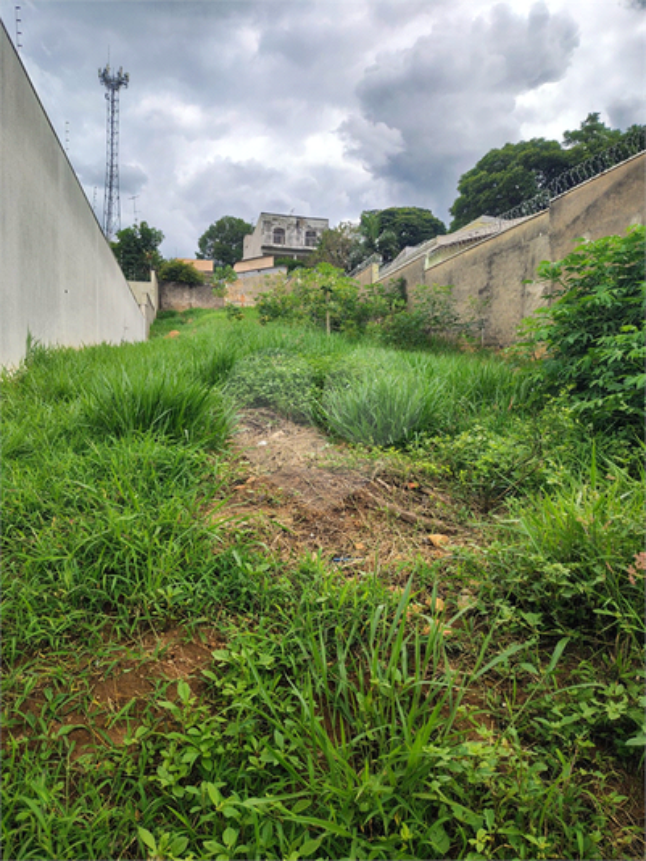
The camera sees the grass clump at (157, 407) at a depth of 422 centimetres.
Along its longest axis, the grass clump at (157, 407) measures 123 centimetres.
